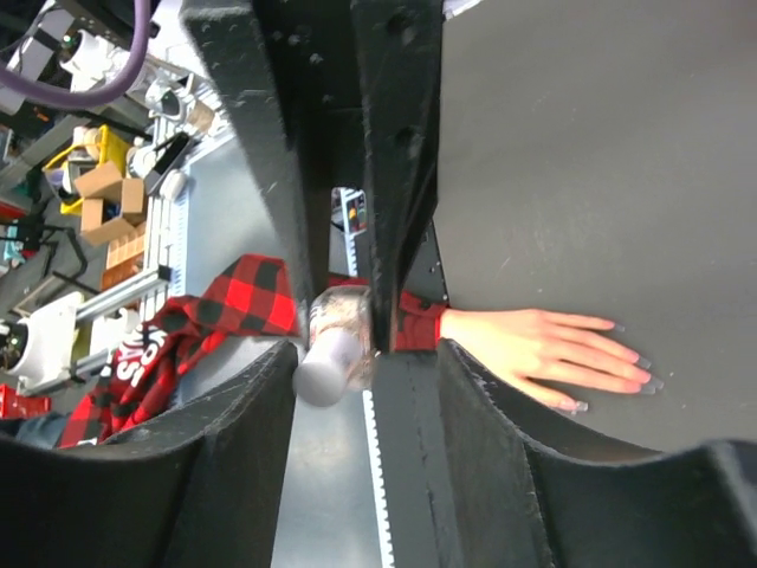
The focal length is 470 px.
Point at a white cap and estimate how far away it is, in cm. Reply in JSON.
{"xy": [322, 375], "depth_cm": 13.2}
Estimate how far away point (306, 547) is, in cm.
54.7
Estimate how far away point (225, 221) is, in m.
0.802
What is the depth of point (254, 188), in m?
0.784
